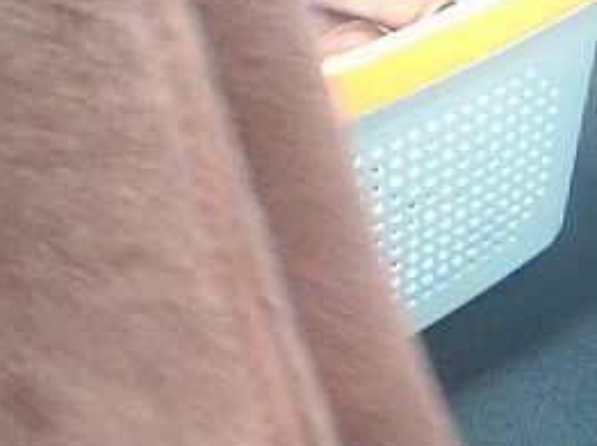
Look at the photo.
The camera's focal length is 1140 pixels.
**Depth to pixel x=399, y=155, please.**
Estimated at 15.5 in.

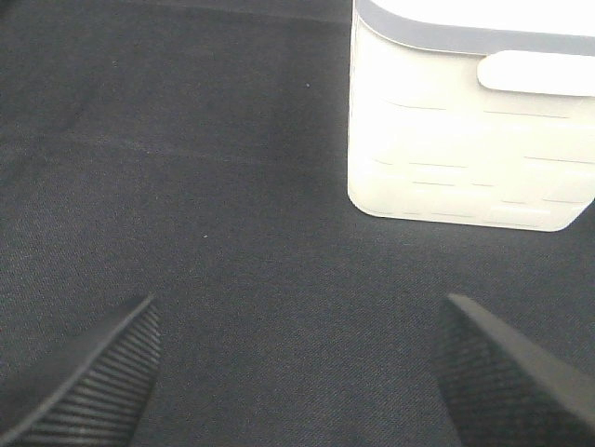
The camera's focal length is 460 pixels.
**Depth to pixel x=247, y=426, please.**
Estimated at 12.8 in.

